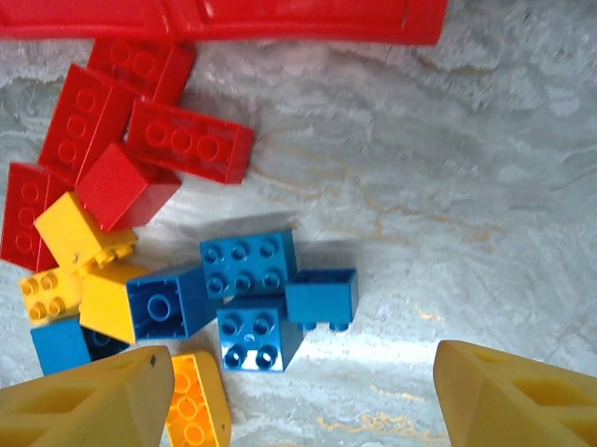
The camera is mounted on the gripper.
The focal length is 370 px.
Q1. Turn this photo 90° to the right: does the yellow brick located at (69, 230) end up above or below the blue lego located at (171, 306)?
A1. Above

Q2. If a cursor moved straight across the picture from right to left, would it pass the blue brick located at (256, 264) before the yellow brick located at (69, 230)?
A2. Yes

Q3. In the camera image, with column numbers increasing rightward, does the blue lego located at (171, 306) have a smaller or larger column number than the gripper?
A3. Smaller

